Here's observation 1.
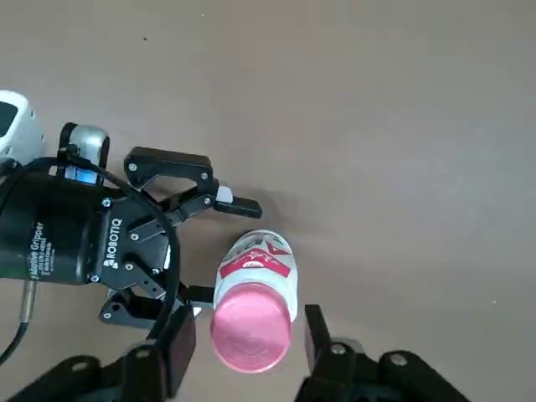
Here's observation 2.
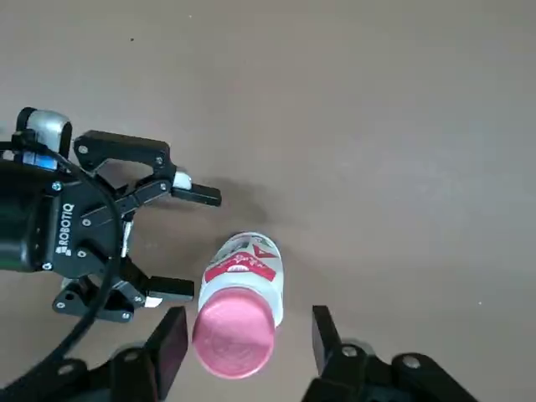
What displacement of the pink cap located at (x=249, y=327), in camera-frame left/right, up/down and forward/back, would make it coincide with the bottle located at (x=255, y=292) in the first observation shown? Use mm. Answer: right: 2 millimeters, up: 14 millimeters and forward: 3 millimeters
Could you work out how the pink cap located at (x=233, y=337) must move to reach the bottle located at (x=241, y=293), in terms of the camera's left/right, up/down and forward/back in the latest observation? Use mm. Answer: right: 3 millimeters, up: 18 millimeters and forward: 3 millimeters
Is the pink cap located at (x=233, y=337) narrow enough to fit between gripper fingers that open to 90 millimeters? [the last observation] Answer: yes
